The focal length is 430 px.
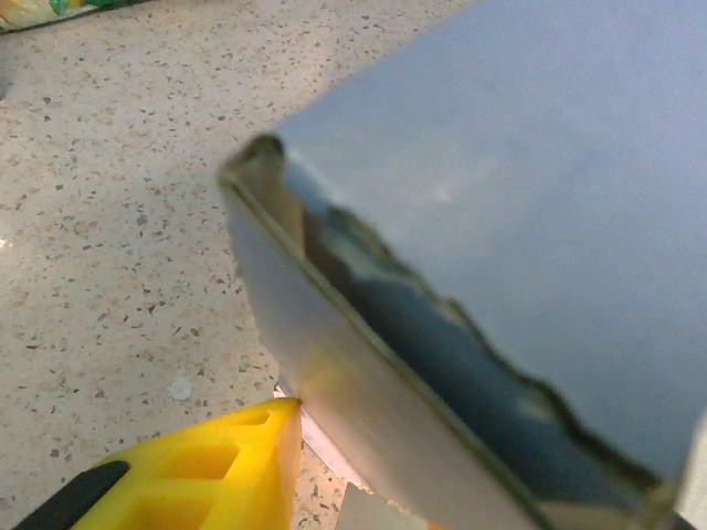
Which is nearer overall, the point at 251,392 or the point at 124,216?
the point at 251,392

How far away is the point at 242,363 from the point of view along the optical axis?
15.0 centimetres

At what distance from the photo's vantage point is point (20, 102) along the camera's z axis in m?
0.195

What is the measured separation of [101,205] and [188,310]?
0.202ft

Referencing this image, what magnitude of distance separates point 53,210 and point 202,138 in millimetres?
67

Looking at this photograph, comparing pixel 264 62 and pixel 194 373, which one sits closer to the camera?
pixel 194 373

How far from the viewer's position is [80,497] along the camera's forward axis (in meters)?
0.056

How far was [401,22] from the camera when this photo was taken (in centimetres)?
24.7

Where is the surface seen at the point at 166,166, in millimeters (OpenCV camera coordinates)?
(-81, -43, 186)

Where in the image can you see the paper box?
(519,166)

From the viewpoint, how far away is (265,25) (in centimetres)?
23.5

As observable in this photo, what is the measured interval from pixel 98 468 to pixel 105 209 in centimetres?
13.8

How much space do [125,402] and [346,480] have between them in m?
0.077

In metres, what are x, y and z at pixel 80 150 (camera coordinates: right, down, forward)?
(-0.119, -0.050, 0.186)

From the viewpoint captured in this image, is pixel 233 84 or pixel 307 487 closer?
pixel 307 487

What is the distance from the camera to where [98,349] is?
0.148m

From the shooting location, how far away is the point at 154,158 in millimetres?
187

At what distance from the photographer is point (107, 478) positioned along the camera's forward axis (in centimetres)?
6.0
